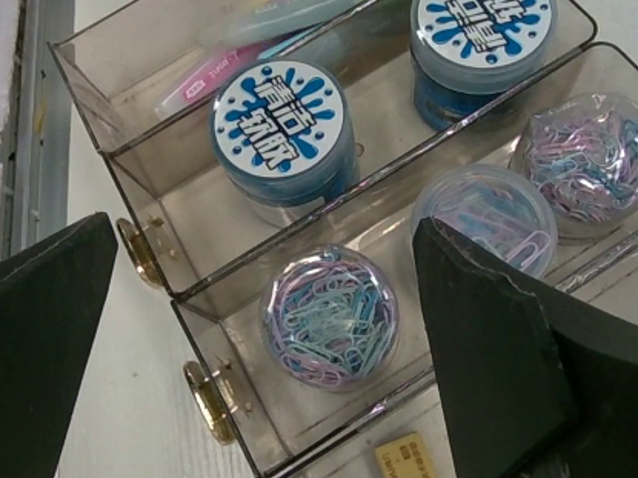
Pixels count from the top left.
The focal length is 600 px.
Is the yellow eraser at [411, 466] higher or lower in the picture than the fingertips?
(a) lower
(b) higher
a
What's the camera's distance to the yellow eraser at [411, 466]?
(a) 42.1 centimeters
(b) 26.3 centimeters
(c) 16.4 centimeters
b
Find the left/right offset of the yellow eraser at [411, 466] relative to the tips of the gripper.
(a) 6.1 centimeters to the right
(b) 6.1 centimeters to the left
a
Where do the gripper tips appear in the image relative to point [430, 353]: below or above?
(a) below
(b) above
b
